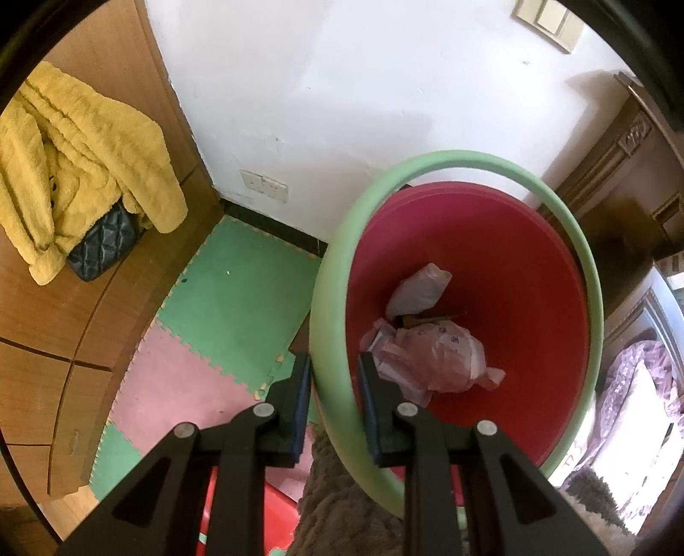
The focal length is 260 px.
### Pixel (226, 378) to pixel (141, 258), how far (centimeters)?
51.4 cm

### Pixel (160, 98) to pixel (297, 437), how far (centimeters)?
81.8 cm

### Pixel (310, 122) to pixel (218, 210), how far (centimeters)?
70.5 cm

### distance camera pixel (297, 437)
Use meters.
0.074 m

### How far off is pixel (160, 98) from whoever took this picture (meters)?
0.447 m

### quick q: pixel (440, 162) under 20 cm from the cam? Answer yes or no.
yes

